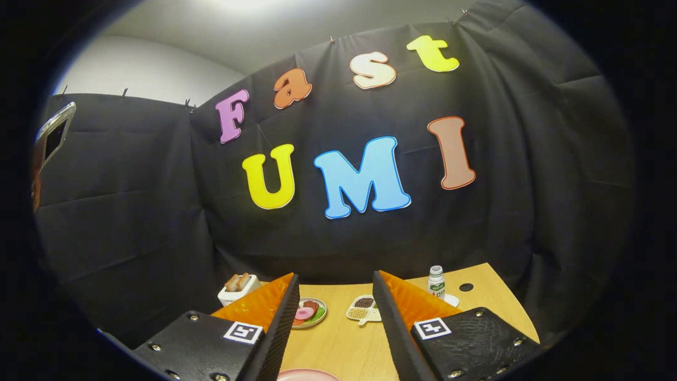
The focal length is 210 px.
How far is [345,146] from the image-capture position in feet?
2.855

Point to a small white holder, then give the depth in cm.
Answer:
(238, 288), 63.5 cm

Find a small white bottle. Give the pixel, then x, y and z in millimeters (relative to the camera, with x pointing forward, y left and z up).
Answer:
(436, 281), at (504, -287, -305)

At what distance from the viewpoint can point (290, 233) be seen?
0.954m

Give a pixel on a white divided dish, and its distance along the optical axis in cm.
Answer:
(362,309), 63.0 cm

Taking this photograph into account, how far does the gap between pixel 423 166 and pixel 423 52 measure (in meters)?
0.700

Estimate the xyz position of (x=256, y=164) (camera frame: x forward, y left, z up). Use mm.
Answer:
(1003, 421, 156)

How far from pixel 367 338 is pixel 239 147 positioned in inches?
45.81

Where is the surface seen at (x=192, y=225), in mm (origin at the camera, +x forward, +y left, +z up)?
(1050, 916, -249)

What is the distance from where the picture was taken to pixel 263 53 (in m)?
2.182

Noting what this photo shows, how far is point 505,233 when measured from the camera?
676 mm

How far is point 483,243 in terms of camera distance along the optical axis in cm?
71.4

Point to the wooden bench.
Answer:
(362, 349)

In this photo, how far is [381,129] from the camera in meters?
0.827

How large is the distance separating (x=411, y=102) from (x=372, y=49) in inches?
17.11

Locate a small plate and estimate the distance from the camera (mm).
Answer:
(310, 312), 640 mm

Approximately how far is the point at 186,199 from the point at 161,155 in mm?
380

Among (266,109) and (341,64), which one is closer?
(341,64)

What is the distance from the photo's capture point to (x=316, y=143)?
2.979ft

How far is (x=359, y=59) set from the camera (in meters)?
0.873

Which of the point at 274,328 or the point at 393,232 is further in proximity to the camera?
the point at 393,232

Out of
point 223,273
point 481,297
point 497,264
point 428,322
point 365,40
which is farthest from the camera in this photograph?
point 223,273
